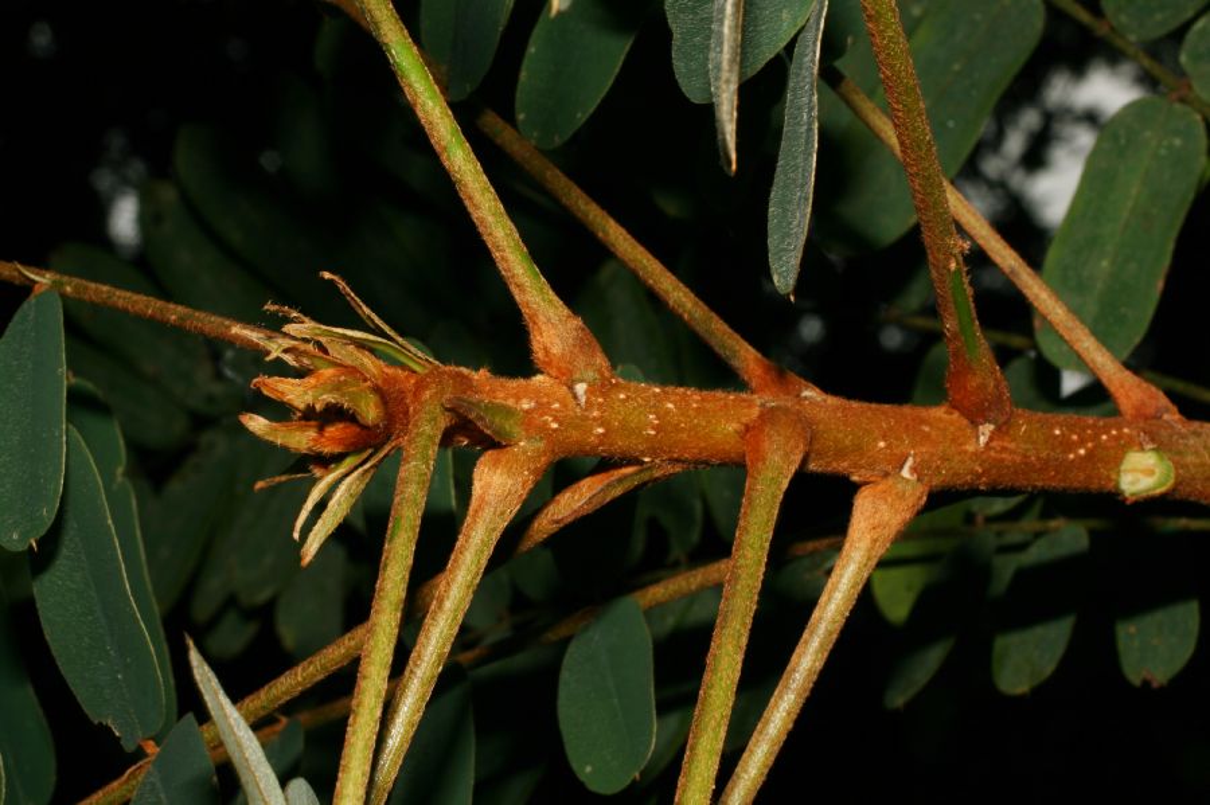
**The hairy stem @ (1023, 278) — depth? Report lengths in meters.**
0.255 meters

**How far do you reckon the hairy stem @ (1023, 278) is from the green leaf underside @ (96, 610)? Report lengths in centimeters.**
11.8 centimeters

